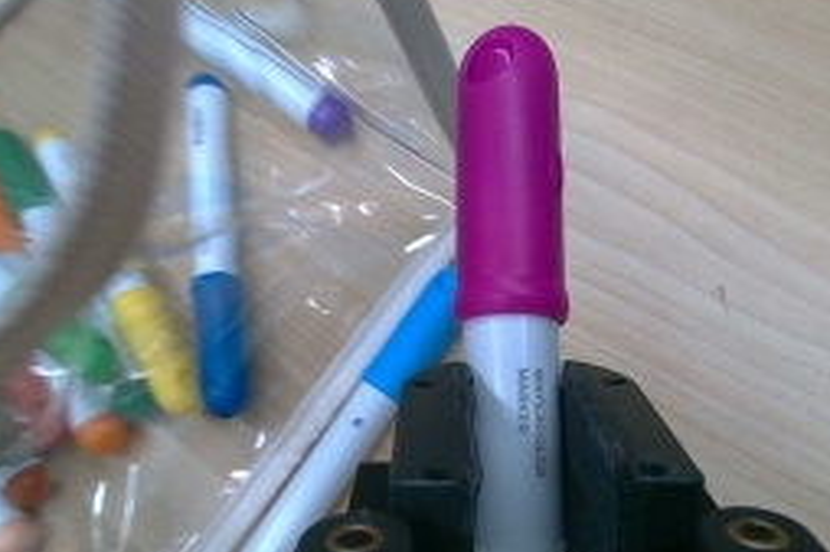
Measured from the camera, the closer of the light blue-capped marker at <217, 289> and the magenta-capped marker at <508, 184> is the magenta-capped marker.
